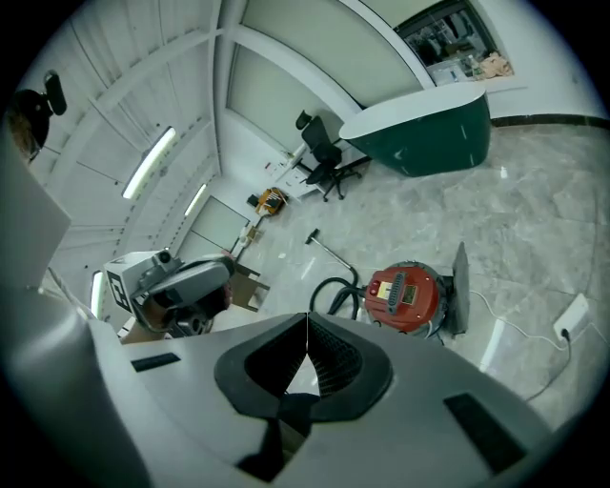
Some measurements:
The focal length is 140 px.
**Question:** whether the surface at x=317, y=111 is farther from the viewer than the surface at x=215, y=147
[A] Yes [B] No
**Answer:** B

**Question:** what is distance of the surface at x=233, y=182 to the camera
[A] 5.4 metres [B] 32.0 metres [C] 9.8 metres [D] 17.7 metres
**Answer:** A

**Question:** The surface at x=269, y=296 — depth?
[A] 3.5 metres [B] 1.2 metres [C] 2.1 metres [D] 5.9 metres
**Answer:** C

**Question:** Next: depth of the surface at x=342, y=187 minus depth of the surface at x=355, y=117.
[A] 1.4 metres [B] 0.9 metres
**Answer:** B

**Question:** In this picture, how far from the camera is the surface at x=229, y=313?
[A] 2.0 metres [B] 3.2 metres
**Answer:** B

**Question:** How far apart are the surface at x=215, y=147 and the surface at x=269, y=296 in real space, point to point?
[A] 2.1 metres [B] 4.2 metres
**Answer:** B

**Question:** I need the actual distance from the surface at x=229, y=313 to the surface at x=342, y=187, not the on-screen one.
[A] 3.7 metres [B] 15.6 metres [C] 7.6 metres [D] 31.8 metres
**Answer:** A

